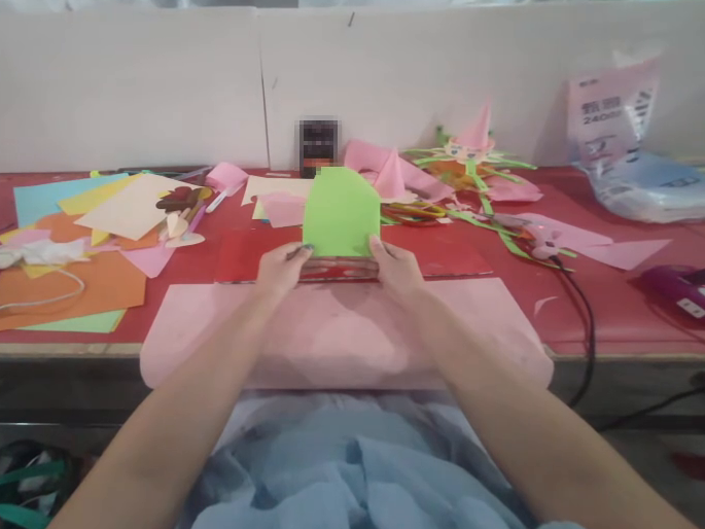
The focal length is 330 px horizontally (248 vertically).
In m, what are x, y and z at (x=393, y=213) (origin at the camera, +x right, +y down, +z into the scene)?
(0.073, -0.126, 0.620)

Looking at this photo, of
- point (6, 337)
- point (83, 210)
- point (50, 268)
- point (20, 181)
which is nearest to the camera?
point (6, 337)

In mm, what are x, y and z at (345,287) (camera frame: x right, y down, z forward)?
(-13, 41, 470)

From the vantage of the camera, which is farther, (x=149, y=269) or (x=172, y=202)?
(x=172, y=202)

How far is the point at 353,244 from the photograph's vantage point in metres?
0.45

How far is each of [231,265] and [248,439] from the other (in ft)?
0.88

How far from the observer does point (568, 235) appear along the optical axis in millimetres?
624

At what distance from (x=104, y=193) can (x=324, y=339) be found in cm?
55.5

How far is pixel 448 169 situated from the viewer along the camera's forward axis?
0.71m

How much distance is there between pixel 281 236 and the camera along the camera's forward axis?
54.1 cm

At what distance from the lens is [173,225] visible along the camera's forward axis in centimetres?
50.5

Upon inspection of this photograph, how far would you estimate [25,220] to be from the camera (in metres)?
0.48

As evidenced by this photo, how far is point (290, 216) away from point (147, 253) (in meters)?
0.26

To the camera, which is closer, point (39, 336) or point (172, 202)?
point (39, 336)

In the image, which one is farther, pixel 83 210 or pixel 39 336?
pixel 83 210

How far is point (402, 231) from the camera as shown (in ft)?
1.91

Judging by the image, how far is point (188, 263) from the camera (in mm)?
464

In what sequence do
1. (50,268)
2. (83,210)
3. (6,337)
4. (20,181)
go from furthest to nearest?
1. (20,181)
2. (83,210)
3. (50,268)
4. (6,337)

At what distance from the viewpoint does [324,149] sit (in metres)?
0.69

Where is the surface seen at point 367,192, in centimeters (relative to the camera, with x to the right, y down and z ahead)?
(2.1, -13.5, 46.3)

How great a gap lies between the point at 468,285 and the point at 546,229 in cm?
22.6

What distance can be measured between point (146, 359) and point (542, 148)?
0.94 m

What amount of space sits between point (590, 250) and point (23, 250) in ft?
2.95
